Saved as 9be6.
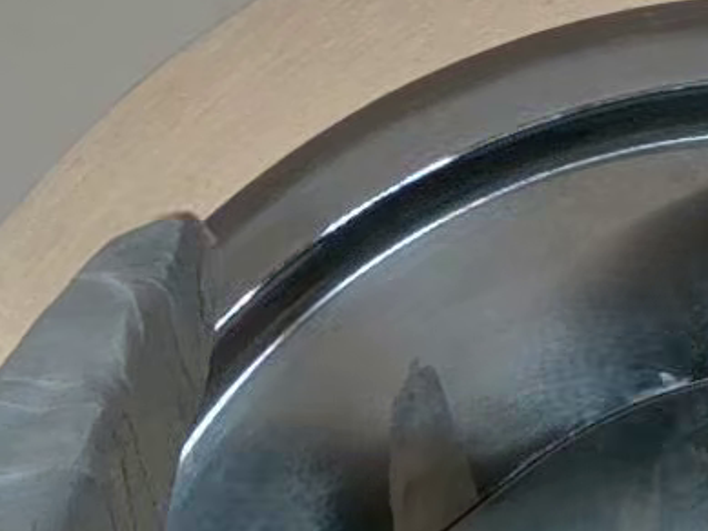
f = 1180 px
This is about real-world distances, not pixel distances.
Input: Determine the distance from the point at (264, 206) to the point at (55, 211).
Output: About 29 mm.
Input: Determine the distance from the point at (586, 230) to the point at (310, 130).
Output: About 40 mm.
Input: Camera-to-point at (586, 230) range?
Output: About 157 mm.
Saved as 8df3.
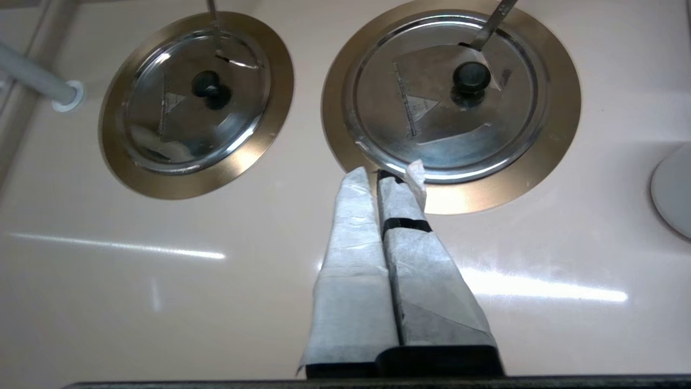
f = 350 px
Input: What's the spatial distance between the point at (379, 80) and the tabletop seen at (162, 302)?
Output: About 378 mm.
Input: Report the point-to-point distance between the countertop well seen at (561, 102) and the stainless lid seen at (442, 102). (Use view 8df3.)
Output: About 129 mm.
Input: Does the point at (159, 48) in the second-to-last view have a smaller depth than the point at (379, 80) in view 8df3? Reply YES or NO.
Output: YES.
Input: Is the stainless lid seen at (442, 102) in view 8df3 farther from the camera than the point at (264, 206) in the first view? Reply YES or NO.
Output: YES.
